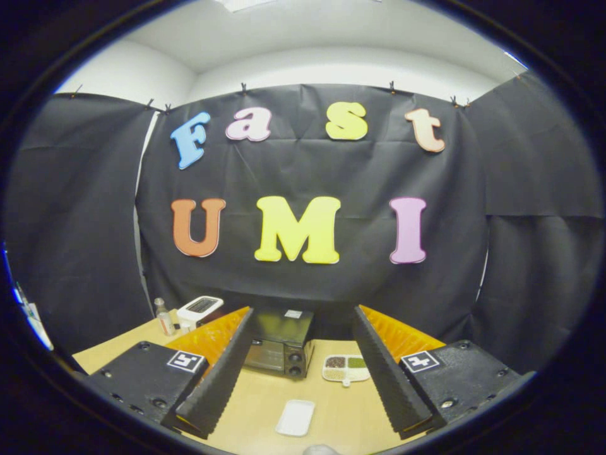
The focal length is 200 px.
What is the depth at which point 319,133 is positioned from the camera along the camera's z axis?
31.67 inches

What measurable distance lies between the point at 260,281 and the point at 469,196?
1.056 metres

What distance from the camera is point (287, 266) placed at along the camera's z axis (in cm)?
81.5

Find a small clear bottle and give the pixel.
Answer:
[164,316]

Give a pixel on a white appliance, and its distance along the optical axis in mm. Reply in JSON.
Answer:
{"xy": [199, 308], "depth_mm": 660}

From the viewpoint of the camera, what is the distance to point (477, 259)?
0.670 metres

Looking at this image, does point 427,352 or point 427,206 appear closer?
point 427,352

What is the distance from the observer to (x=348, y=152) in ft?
2.576

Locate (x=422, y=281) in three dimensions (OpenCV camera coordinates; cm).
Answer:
(50.2, 25.9, 71.7)

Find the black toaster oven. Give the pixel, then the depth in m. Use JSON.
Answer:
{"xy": [280, 342], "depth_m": 0.442}

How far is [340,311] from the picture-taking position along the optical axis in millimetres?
770

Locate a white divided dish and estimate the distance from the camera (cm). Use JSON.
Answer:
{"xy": [346, 368], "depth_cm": 49.8}

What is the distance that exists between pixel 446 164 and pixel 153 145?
1678 millimetres

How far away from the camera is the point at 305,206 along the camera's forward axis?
824mm

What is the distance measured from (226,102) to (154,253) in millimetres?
1065

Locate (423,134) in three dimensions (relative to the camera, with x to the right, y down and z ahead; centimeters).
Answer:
(56.4, -50.2, 72.9)

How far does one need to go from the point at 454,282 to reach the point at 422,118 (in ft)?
2.996

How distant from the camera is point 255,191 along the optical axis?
2.800 ft

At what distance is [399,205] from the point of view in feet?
2.429

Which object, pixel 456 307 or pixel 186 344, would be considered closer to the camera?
pixel 186 344

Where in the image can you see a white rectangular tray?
(296, 417)

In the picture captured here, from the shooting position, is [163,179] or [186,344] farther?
[163,179]
